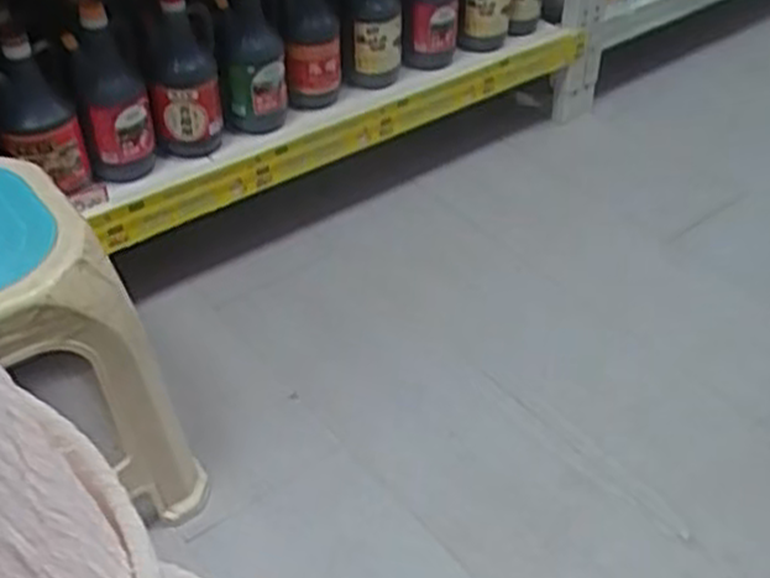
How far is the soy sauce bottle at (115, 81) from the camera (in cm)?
106.0
